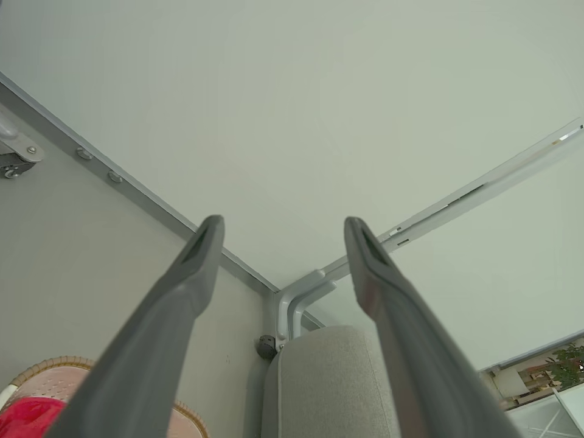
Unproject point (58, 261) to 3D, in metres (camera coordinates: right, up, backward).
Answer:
(-0.420, -0.077, -0.508)

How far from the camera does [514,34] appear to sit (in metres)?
0.54

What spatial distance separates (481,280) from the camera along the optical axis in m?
0.95

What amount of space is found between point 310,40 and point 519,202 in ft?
2.18

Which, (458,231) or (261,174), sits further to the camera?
(458,231)

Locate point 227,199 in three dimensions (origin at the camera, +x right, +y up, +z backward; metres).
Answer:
(-0.156, 0.048, -0.722)

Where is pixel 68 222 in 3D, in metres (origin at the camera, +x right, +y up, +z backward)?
(-0.442, -0.007, -0.560)

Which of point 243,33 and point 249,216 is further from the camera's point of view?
point 249,216

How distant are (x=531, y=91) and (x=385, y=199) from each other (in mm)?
367

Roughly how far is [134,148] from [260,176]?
284mm

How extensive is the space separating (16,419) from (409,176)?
795mm

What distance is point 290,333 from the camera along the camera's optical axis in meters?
0.88

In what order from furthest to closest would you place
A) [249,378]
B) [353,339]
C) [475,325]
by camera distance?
[475,325] → [249,378] → [353,339]

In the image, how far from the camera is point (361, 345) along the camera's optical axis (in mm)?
633

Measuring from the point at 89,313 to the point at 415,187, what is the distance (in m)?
0.74

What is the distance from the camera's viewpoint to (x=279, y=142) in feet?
2.11

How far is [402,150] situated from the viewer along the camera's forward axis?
678mm

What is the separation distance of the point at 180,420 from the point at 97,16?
0.67m

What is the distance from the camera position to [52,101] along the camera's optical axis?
1.798 ft

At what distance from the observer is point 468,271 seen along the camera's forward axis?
3.041 ft

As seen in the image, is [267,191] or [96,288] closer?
[96,288]

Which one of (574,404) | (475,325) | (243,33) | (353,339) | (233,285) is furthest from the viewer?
(574,404)

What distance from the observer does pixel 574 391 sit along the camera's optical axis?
9.056 feet
